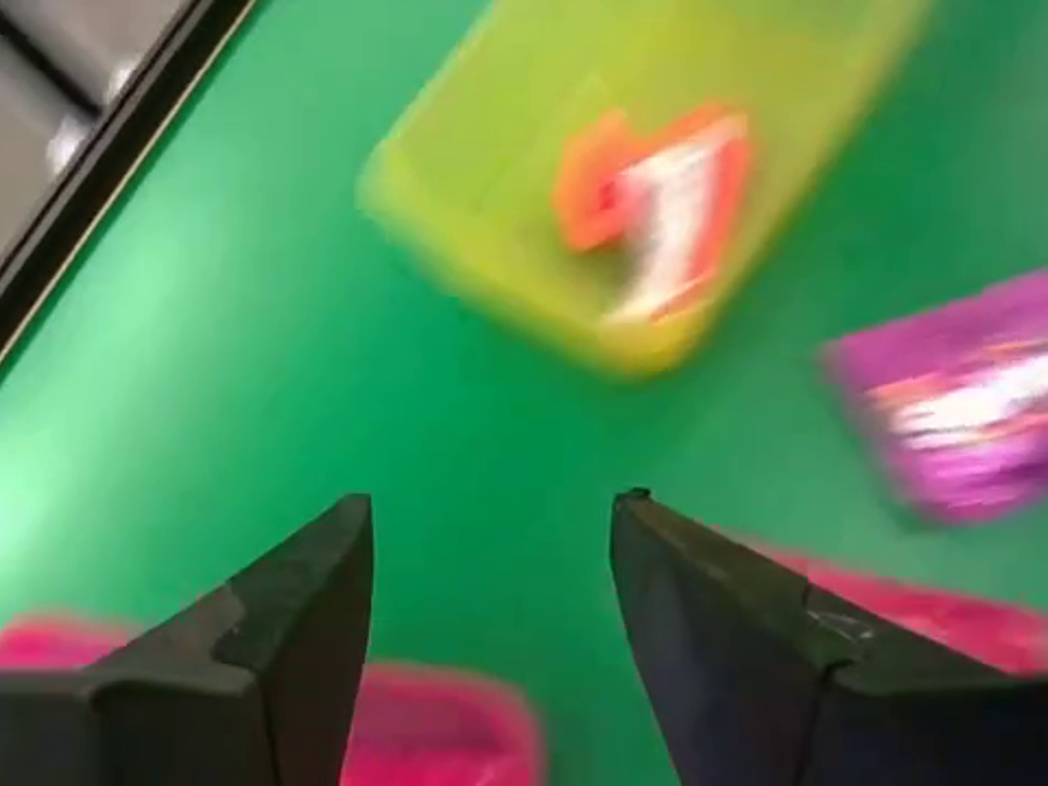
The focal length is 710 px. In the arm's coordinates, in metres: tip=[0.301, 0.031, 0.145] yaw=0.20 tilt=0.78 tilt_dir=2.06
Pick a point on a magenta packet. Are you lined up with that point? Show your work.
Magenta packet: at (979, 380)
Spot straight below the gripper: (577, 615)
Offset right in the image ≈ 0.131 m
Offset up in the image ≈ 0.065 m
Image right, in the arm's axes = (cos(yaw), sin(yaw)) = (cos(0.20), sin(0.20)) = (0.980, 0.199)
Image up, in the arm's axes = (-sin(yaw), cos(yaw)) = (-0.199, 0.980)
Move = offset right × image right + offset up × image up = 0.131 × (0.980, 0.199) + 0.065 × (-0.199, 0.980) = (0.115, 0.090) m
New position = tip + move = (0.301, 0.031) + (0.115, 0.090) = (0.416, 0.121) m
Distance to move = √(0.115² + 0.090²) = 0.146 m
Lined up (within 0.02 m)? 0.146 ≥ 0.02, so no
